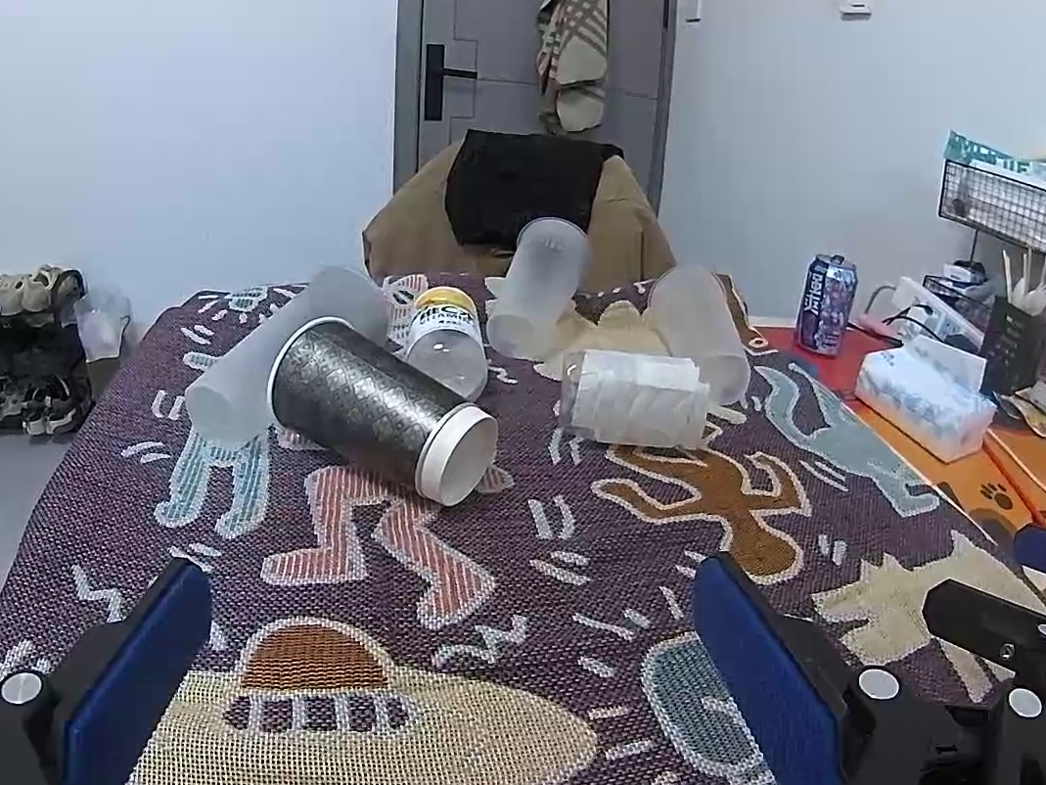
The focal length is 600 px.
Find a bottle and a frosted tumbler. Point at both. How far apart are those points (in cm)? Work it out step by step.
Bottle: at (447, 337), depth ≈ 46.0 cm
Frosted tumbler: at (550, 249), depth ≈ 59.8 cm
Difference in the image plane ≈ 14.7 cm
Depth difference = 59.8 - 46.0 = 13.8 cm
Straight-line distance = √(difference in the image plane² + depth difference²) = √(14.7² + 13.8²) = 20.2 cm
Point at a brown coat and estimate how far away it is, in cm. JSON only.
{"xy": [409, 235], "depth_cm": 115.6}
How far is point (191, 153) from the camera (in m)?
1.583
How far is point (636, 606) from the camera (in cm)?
29.5
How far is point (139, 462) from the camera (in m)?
0.369
